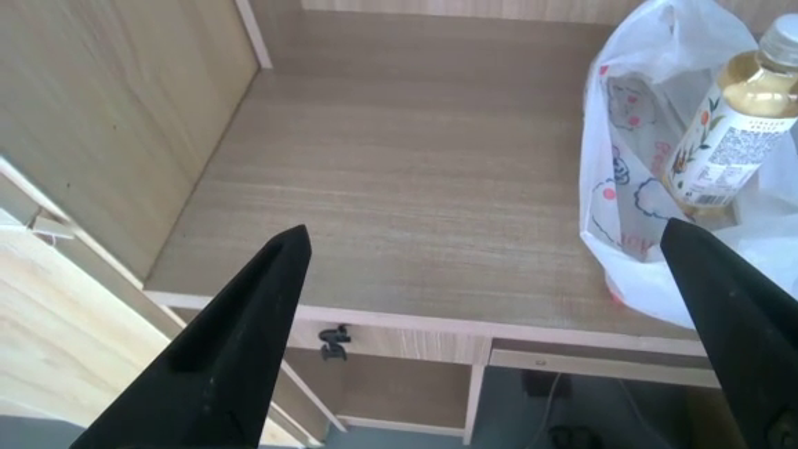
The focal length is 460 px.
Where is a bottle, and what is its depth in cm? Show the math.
Pixel: (753, 105)
Edges: (712, 85), (780, 137)
Apparent span = √((780 - 712)² + (137 - 85)²) = 86 px
Real span ≈ 6.5 cm
Distance from the camera = focal length · real span / apparent span = 460 · 6.5 / 86 = 34.8 cm
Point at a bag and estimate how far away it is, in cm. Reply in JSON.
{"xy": [677, 40], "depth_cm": 47.2}
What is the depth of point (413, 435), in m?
0.975
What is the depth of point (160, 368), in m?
0.080
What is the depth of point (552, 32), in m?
0.605
